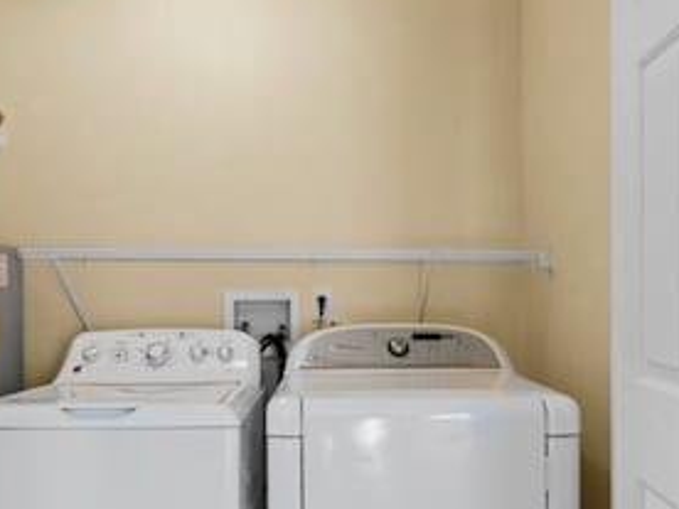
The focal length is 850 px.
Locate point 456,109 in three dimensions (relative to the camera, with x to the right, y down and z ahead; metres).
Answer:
(0.40, -0.50, 2.96)

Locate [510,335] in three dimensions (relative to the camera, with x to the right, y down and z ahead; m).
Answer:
(0.59, 0.28, 2.91)

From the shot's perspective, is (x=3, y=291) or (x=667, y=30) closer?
(x=667, y=30)

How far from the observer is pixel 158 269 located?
9.51 feet

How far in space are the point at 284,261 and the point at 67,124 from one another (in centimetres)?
89

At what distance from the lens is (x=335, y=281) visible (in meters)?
2.89

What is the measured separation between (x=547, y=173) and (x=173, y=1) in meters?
1.41

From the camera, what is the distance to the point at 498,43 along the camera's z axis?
9.79ft

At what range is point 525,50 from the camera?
2.93 meters

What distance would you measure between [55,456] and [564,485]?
1.09 metres

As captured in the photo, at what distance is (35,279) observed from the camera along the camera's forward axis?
2889 millimetres

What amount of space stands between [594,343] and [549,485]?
55cm

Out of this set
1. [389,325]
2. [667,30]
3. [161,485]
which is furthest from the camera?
[389,325]

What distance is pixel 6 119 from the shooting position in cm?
294

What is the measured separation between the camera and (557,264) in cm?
259

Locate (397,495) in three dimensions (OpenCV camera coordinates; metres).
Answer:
(0.12, 0.52, 1.78)

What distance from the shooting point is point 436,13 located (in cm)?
298

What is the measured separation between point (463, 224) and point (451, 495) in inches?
52.0

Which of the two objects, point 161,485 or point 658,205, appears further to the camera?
point 161,485

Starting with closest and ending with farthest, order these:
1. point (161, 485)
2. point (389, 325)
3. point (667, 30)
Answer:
point (667, 30), point (161, 485), point (389, 325)

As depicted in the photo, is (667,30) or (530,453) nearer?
(667,30)

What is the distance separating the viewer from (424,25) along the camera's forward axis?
2980 millimetres

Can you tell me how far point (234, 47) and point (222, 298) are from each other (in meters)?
0.87
